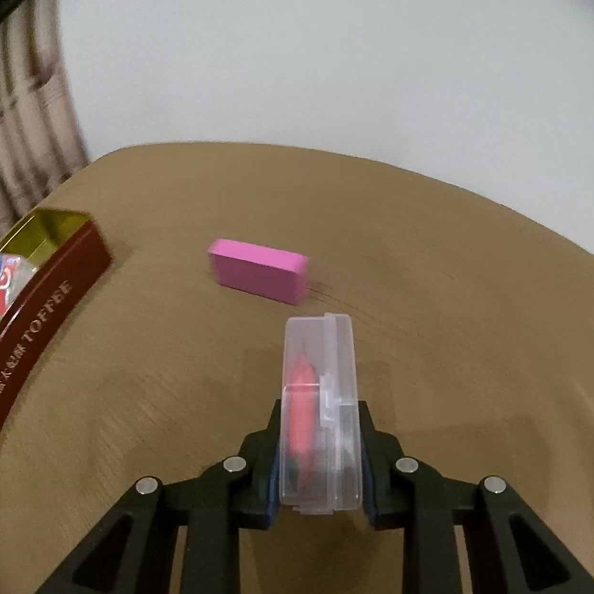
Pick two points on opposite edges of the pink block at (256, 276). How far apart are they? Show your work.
True size ≈ 3.0 cm
Opposite edges: (252, 294), (263, 246)
Size in the image = √((263 - 252)² + (294 - 246)²) = 49 px
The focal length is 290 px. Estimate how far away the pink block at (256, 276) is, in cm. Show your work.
Distance = focal length × true size / size in the image = 290 × 3.0 / 49 = 17.8 cm
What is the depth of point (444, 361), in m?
0.153
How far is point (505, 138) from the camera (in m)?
0.270
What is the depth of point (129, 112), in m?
0.368
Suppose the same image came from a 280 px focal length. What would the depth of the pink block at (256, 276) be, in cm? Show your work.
Distance = focal length × true size / size in the image = 280 × 3.0 / 49 = 17.1 cm
